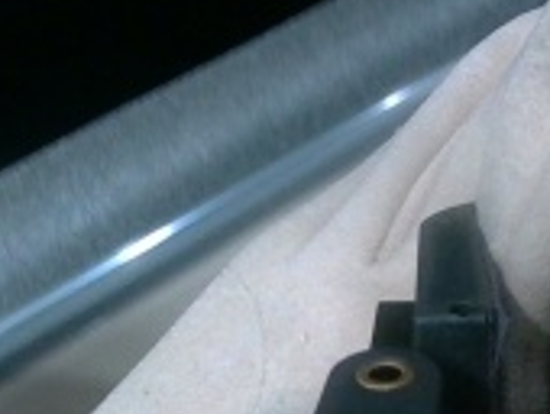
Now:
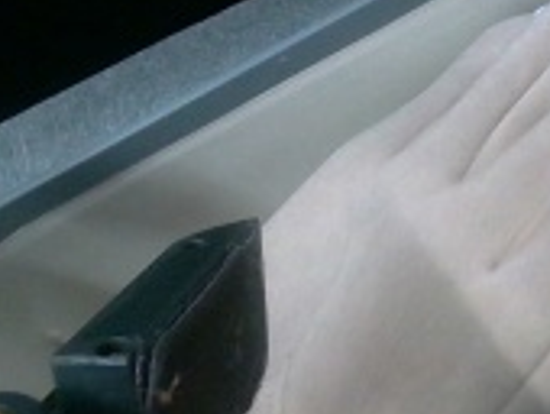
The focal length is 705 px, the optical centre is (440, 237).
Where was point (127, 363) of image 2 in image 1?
on the gripper
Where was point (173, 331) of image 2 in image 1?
on the gripper
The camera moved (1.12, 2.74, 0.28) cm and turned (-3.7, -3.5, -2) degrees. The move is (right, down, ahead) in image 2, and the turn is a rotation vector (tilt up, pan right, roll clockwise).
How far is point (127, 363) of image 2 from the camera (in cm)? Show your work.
In image 1: it moves with the camera, so can't triangulate
Depth ≈ 5.8 cm
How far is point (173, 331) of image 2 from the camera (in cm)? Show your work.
In image 1: it moves with the camera, so can't triangulate
Depth ≈ 6.4 cm
